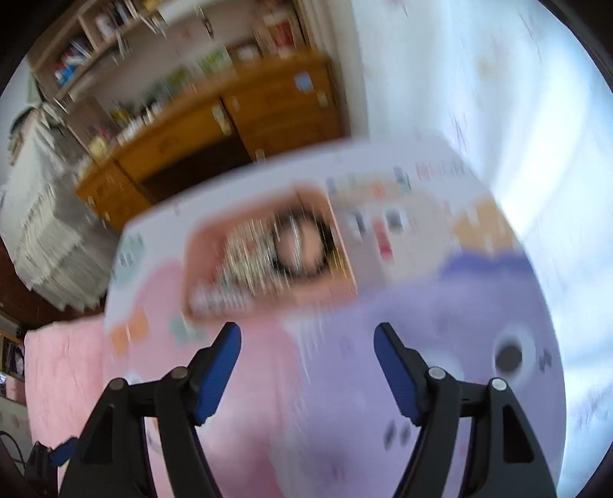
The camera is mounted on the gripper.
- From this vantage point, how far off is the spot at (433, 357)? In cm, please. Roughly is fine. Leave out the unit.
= 18
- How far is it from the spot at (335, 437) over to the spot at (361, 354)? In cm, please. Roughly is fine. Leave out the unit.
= 8
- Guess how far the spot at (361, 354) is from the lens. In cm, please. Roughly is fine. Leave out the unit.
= 20
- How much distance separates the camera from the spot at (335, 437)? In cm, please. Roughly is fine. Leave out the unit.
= 17
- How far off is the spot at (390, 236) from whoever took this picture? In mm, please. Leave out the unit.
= 251
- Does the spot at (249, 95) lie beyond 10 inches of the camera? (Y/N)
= Y.
